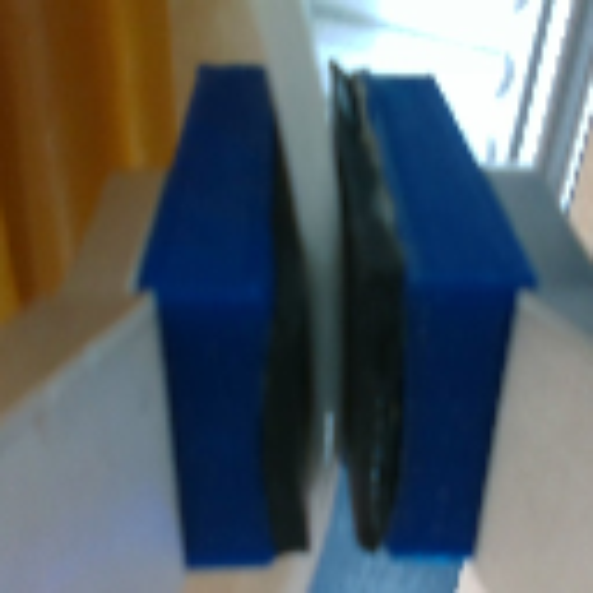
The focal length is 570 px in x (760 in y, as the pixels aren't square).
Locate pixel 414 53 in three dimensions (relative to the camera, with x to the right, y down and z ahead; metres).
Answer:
(0.058, -0.090, 0.286)

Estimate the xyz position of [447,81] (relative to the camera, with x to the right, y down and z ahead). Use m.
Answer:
(0.075, -0.080, 0.289)

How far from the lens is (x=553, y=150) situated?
0.30 meters

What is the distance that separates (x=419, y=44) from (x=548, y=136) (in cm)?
7.7

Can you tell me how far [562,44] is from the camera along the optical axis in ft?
0.94

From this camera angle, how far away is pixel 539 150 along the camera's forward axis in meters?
0.30

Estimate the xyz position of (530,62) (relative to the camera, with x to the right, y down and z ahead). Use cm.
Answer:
(11.6, -8.7, 28.8)

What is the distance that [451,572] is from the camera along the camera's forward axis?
35.2cm

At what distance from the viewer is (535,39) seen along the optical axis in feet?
0.94

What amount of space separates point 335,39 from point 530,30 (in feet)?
0.32

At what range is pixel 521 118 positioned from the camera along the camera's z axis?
0.29m

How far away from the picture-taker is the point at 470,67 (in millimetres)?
289

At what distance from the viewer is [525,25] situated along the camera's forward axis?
0.29 meters

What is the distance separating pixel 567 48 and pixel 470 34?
0.05 m

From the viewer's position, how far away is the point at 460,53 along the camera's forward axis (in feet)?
0.94
